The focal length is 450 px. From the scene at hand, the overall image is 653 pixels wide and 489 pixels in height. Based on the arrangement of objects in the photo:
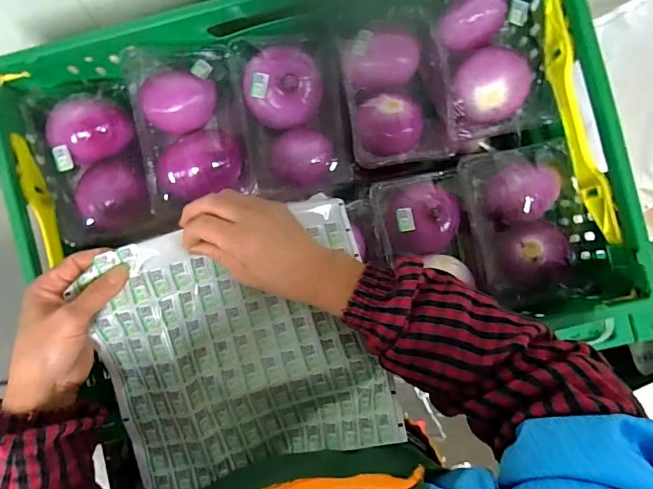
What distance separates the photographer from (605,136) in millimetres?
456

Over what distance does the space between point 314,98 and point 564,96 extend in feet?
0.89

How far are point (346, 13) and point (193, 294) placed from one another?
0.35 metres

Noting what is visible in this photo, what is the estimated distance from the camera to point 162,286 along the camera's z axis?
0.40 m

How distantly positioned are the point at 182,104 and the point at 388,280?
28.7 cm

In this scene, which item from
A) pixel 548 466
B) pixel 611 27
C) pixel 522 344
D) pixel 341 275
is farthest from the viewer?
pixel 611 27

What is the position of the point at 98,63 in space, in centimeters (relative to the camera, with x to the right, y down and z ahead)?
(-25.7, -20.2, 49.7)

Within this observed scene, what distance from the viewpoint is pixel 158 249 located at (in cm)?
39.9

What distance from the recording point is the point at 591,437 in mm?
265

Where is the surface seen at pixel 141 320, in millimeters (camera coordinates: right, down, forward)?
(-168, 69, 391)

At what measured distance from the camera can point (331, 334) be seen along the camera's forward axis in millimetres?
433

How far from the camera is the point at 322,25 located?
0.51 meters

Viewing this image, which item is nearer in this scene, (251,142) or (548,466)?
(548,466)

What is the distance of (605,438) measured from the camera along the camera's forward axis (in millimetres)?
261

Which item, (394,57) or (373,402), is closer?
(373,402)

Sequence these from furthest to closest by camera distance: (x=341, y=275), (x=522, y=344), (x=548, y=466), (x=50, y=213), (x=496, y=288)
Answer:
1. (x=496, y=288)
2. (x=50, y=213)
3. (x=341, y=275)
4. (x=522, y=344)
5. (x=548, y=466)

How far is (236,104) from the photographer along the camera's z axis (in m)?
0.53

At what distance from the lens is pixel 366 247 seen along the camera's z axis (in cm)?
52.6

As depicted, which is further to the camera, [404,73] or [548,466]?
[404,73]

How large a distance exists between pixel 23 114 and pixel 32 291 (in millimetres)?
241

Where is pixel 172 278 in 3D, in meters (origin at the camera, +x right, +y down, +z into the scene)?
(-0.143, 0.032, 0.403)

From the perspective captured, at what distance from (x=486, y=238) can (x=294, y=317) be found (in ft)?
0.95

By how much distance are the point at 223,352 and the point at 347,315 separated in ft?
0.44
